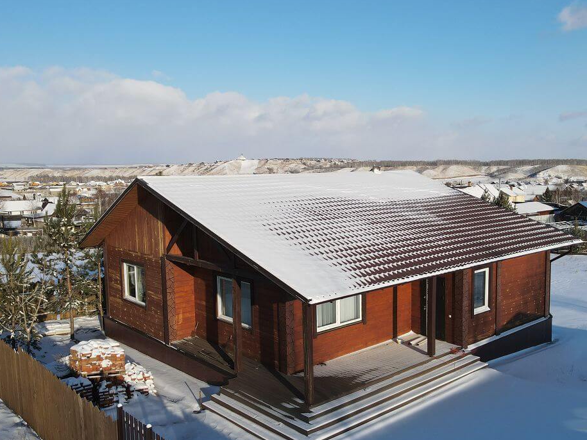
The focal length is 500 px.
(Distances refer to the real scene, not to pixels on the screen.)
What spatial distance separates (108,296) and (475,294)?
10.7m

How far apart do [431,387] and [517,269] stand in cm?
536

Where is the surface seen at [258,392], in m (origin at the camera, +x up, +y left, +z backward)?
(-3.29, 0.67, -9.43)

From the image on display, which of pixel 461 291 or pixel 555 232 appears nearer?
pixel 461 291

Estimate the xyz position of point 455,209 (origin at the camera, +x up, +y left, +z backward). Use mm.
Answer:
(338, -5072, -15491)

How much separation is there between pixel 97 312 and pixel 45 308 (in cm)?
179

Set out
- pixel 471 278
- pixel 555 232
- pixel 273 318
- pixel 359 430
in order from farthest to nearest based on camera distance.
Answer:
pixel 555 232 > pixel 471 278 > pixel 273 318 > pixel 359 430

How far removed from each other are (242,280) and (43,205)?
67788 millimetres

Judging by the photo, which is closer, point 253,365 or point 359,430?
point 359,430

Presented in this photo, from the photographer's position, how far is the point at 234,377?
10213 mm

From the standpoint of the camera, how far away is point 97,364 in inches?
427

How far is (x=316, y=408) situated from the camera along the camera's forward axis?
867 cm

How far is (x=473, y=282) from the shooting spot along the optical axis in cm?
1256

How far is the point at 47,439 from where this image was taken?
793 centimetres

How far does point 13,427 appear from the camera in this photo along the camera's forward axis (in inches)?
336

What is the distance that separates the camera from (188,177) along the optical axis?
12697 millimetres

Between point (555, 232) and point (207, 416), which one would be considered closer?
point (207, 416)

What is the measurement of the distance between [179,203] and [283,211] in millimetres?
2489

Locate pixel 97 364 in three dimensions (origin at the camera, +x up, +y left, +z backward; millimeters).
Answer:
(-3153, 4260, -10847)

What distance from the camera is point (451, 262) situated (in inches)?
439

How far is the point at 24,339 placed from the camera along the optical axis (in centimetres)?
1452

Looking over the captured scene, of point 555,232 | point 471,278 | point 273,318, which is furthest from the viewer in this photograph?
point 555,232

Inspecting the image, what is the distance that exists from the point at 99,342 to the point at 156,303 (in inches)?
81.6
